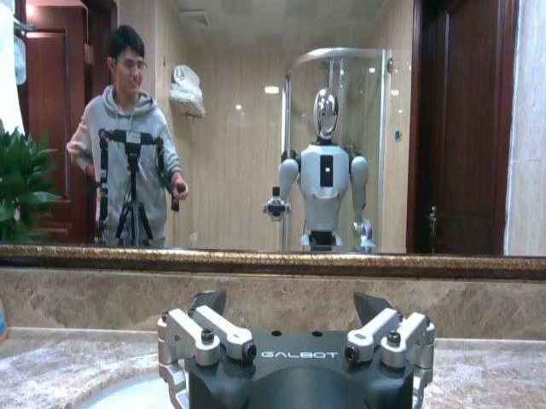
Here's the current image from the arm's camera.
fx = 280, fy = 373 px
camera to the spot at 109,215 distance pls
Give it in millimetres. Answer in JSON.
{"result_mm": 901}
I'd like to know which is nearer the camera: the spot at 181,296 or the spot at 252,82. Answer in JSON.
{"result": "spot at 181,296"}
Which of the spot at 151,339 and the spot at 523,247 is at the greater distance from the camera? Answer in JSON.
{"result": "spot at 523,247"}
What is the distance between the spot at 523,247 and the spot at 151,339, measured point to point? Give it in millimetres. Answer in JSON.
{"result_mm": 857}
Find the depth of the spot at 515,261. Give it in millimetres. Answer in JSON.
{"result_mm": 503}
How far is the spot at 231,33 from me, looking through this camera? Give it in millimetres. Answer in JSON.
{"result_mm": 2526}
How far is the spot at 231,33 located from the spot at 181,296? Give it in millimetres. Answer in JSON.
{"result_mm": 2452}
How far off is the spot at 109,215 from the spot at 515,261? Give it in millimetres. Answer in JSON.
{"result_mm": 1069}
